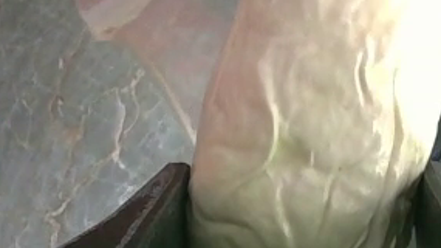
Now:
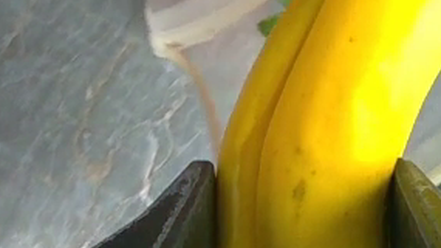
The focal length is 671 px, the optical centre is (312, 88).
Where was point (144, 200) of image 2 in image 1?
[116, 165]
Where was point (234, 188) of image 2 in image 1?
moved
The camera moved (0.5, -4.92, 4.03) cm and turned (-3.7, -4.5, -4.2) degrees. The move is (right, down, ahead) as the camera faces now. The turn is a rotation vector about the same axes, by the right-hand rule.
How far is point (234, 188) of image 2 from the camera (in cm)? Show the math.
In image 1: it moved, so can't triangulate
Depth ≈ 12.9 cm
